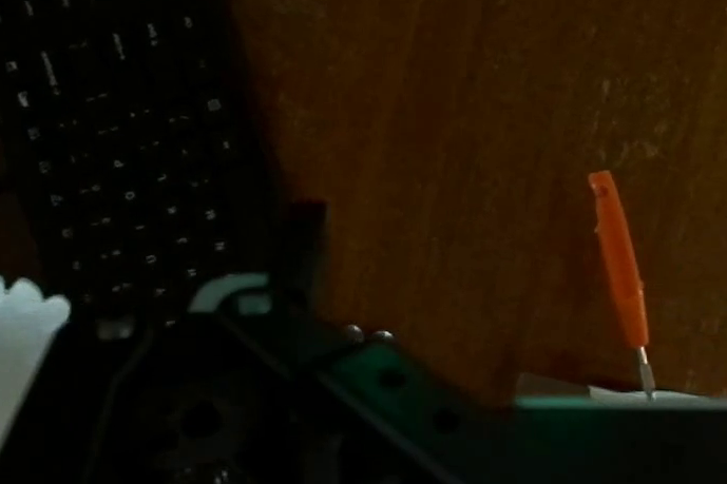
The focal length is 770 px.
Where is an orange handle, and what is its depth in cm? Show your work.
Pixel: (614, 232)
Endpoints: (597, 172), (641, 347)
Apparent size = √((641 − 597)² + (347 − 172)²) = 180 px
Real size ≈ 10.5 cm
Distance = focal length × real size / apparent size = 770 × 10.5 / 180 = 44.9 cm
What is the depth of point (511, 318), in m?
0.483
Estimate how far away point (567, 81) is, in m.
0.474
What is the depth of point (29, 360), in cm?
43.5
